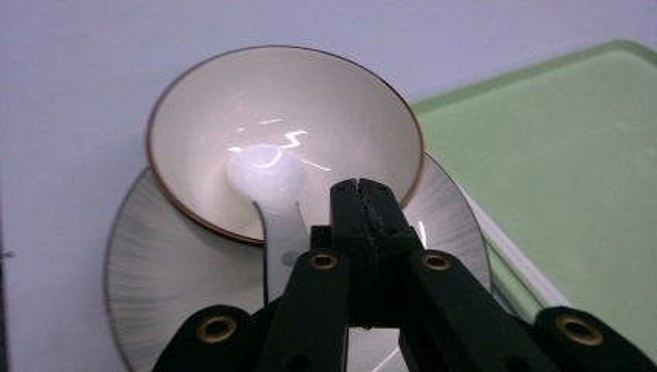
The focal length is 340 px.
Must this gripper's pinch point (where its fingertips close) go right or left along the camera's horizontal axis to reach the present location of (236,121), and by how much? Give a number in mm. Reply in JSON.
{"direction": "left", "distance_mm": 59}

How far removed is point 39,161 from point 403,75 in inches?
10.70

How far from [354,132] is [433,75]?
164 mm

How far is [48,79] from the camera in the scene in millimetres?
230

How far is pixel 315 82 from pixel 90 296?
0.506ft

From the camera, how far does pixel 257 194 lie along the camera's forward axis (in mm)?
180

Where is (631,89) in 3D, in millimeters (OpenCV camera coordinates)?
(313, -99, 342)

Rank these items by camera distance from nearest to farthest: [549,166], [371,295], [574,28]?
[371,295] → [549,166] → [574,28]

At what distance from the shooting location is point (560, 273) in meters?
0.205

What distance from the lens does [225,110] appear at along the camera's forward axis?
172 millimetres

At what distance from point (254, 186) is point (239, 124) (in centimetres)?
3.4

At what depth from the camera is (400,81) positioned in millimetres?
292

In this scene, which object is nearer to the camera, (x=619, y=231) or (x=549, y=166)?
(x=619, y=231)

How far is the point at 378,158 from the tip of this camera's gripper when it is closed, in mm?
65

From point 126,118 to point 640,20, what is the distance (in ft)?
2.067

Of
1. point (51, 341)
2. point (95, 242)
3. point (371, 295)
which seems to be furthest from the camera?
point (95, 242)

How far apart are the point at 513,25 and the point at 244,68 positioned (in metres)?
0.364

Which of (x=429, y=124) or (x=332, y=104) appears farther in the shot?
(x=429, y=124)

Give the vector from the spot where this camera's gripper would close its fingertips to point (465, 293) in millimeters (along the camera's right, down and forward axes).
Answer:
(14, 13, -53)

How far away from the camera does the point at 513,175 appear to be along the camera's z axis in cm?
24.6

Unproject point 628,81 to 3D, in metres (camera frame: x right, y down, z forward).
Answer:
(0.317, -0.109, 0.350)

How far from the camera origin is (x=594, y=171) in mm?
262

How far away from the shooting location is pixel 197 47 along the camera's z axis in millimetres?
276

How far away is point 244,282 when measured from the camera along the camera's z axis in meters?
0.169

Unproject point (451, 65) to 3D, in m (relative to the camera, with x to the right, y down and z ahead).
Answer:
(0.119, -0.114, 0.319)

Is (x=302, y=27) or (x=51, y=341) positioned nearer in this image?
(x=51, y=341)

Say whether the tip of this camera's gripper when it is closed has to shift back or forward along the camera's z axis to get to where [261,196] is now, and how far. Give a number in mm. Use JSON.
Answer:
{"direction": "forward", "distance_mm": 68}
